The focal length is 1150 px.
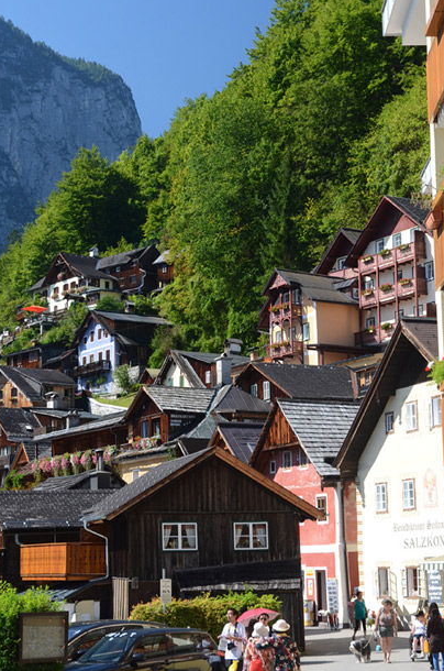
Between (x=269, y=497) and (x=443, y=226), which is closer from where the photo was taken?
(x=443, y=226)

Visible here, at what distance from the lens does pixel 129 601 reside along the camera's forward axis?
1508 inches

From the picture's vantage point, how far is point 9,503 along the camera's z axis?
151ft

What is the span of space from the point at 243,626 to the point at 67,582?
58.6 ft

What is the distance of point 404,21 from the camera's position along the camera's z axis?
23.5m

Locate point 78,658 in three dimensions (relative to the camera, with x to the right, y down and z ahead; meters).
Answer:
(-3.07, 6.90, 24.66)

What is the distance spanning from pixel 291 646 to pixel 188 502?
61.8ft

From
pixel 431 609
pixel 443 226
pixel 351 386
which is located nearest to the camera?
pixel 443 226

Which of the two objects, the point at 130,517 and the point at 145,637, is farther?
the point at 130,517

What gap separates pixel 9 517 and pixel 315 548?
40.0ft

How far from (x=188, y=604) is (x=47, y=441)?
47864 mm

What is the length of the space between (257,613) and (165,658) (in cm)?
272

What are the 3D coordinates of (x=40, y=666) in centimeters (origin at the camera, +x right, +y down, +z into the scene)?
(-338, 613, 2139)

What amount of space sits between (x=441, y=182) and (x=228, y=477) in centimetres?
2143

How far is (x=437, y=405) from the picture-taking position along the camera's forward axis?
1579 inches

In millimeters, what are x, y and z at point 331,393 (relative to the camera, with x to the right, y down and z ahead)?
(5197, 2740, 54539)

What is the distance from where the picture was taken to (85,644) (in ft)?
87.9

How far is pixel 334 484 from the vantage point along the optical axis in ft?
146

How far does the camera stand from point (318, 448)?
46.3 meters

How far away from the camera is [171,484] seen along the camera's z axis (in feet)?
128

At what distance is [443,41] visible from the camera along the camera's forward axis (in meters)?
18.8

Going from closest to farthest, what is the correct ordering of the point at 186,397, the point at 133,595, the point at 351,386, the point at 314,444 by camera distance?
the point at 133,595, the point at 314,444, the point at 351,386, the point at 186,397

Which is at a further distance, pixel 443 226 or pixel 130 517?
pixel 130 517
